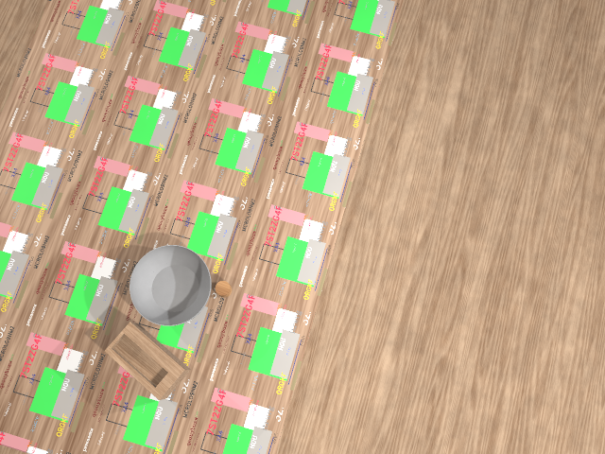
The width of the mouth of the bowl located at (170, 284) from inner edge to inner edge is 0.139 m.
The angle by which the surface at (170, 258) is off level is 45 degrees.
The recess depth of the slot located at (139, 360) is 0.016 m.
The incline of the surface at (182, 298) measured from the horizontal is 0 degrees.
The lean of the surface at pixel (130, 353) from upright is 90 degrees.
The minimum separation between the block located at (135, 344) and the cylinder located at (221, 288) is 0.130 m.
